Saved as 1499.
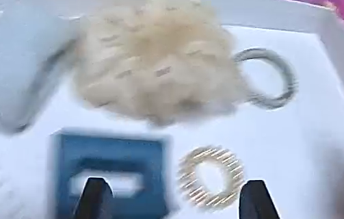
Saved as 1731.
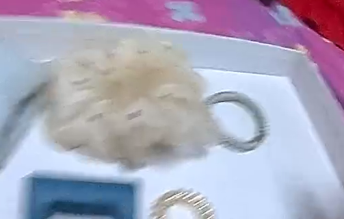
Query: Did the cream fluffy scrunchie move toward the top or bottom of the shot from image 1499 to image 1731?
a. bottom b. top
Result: a
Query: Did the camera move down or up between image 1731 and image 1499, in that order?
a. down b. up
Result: a
